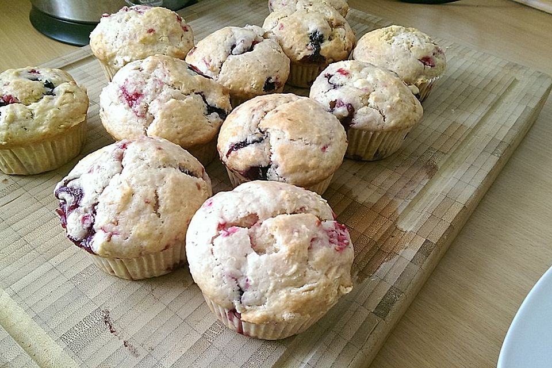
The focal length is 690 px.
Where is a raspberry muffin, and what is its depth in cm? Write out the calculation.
Location: (268, 258)
Opposite edges: (189, 227), (350, 289)
Size in pixels = √((350 - 189)² + (289 - 227)²) = 173 px
True size ≈ 7.7 cm
Distance = focal length · true size / size in pixels = 690 · 7.7 / 173 = 30.7 cm
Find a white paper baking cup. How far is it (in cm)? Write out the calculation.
Location: (259, 328)
Opposite edges: (209, 308), (307, 328)
Size in pixels = √((307 - 209)² + (328 - 308)²) = 100 px
True size ≈ 4.6 cm
Distance = focal length · true size / size in pixels = 690 · 4.6 / 100 = 31.7 cm
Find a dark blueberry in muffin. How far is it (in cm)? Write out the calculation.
Location: (247, 142)
Opposite edges: (226, 152), (265, 133)
Size in pixels = √((265 - 226)² + (152 - 133)²) = 43 px
True size ≈ 2.4 cm
Distance = focal length · true size / size in pixels = 690 · 2.4 / 43 = 38.5 cm
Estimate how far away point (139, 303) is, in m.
0.335
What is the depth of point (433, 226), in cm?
37.5
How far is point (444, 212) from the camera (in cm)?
38.3
